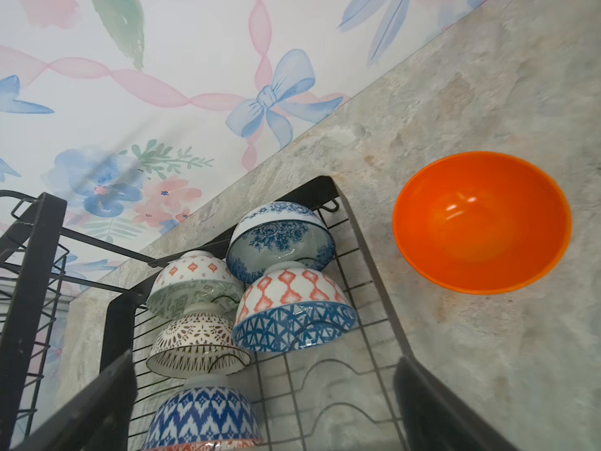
To tow the plain glossy orange bowl at (482, 211) toward the nearer side edge of the picture, do you pull it left?
no

Would the plain glossy orange bowl at (482, 211) be in the half of this photo touching the neighbouring image if the neighbour went on the left?
no

